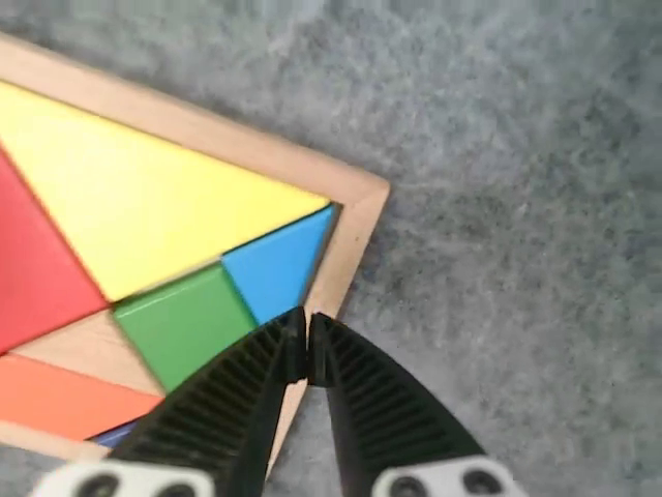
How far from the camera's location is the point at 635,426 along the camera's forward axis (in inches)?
6.47

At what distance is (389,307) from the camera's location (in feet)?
0.484

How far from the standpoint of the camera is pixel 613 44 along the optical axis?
12.4 cm

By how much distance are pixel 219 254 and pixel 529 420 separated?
0.390 ft

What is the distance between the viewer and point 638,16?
0.122 metres

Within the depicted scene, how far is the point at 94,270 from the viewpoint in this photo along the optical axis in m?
0.134

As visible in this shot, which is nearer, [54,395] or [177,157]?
[177,157]

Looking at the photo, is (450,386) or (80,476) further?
(450,386)

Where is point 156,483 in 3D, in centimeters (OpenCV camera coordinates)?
(-2.6, 3.7, 7.3)

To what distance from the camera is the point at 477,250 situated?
5.58 inches

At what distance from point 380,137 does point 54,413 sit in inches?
5.30

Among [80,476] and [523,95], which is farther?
[523,95]

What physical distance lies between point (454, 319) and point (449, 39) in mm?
82

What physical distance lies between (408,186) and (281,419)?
85mm

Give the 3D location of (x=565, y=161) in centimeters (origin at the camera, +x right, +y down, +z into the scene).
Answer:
(6.7, -2.3, 13.3)

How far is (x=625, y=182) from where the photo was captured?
136 mm

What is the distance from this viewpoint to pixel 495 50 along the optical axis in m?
0.124

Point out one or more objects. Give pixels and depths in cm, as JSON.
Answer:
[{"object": "green square", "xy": [187, 322], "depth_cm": 13.9}, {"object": "blue triangle", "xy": [277, 264], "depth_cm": 13.6}, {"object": "yellow triangle", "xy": [156, 207], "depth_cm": 12.9}, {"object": "red triangle", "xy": [36, 269], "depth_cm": 13.2}]
